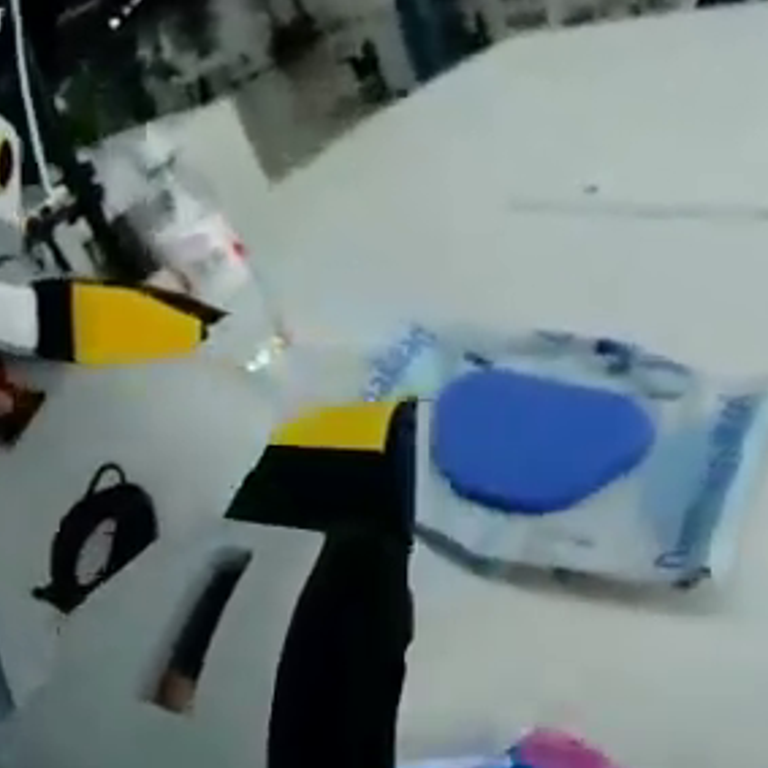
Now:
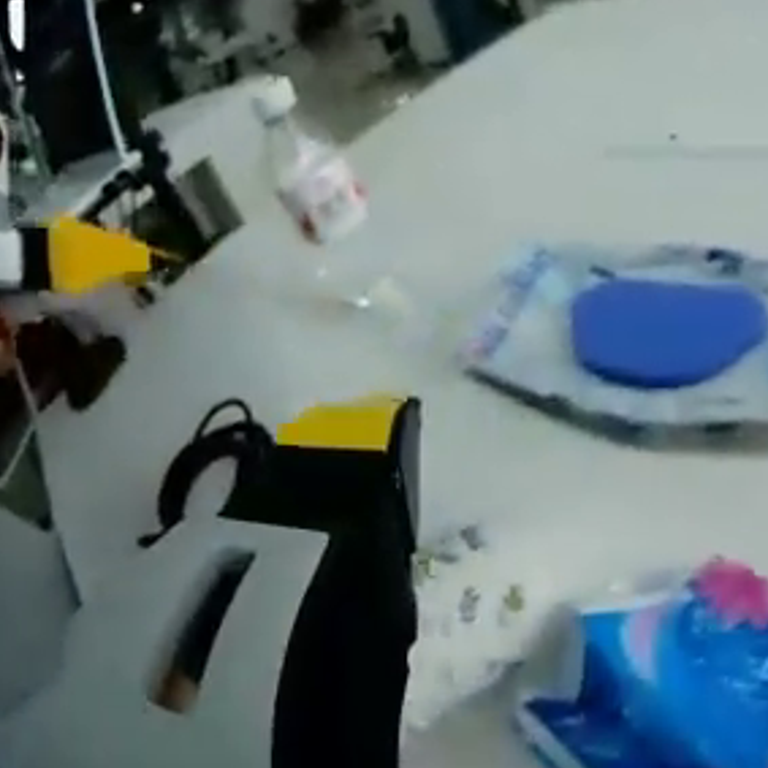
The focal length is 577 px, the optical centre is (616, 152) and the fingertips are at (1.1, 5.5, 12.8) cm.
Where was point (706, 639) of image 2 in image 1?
out of view
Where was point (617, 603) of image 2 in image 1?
[422, 764]
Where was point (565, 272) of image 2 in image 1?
[438, 357]
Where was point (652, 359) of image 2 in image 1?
[510, 476]
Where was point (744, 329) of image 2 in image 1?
[622, 445]
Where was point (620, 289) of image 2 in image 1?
[493, 381]
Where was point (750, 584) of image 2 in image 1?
[579, 758]
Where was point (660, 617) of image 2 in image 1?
out of view
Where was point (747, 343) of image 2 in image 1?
[622, 463]
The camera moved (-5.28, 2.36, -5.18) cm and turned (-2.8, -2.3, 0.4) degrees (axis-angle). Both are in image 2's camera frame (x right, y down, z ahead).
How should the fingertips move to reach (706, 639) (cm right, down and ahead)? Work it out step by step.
Same point in image 1: out of view, so can't triangulate
Depth by eye ≈ 13.9 cm
Right of the camera ≈ 3.0 cm
Down from the camera ≈ 16.2 cm
From the fingertips = (right, down, depth) − fingertips = (3.0, 16.2, 13.9) − (1.1, 5.5, 12.8) = (1.9, 10.7, 1.1) cm
Between the fingers? no
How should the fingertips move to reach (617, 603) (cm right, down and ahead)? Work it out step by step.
Same point in image 1: (422, 764)
Lens distortion: too large to triangulate
Depth by eye ≈ 14.6 cm
Right of the camera ≈ 0.0 cm
Down from the camera ≈ 14.8 cm
From the fingertips = (right, down, depth) − fingertips = (0.0, 14.8, 14.6) − (1.1, 5.5, 12.8) = (-1.1, 9.3, 1.8) cm
Between the fingers? no
